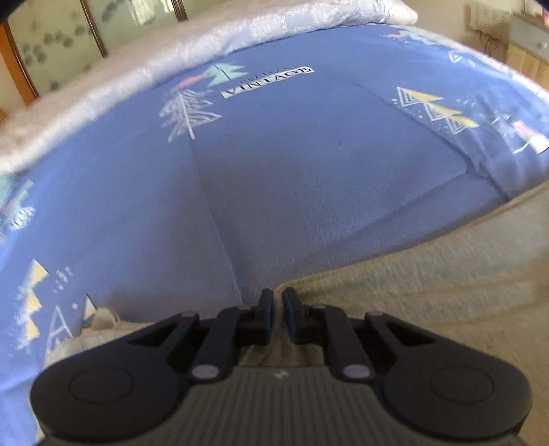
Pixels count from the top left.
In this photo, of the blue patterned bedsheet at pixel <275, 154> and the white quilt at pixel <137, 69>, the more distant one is the white quilt.
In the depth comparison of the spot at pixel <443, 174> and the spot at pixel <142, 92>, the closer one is the spot at pixel <443, 174>.
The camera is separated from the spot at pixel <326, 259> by 16.7 cm.
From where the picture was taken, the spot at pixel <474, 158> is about 19.7 cm away.
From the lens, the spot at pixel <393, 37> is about 47.4 cm away.
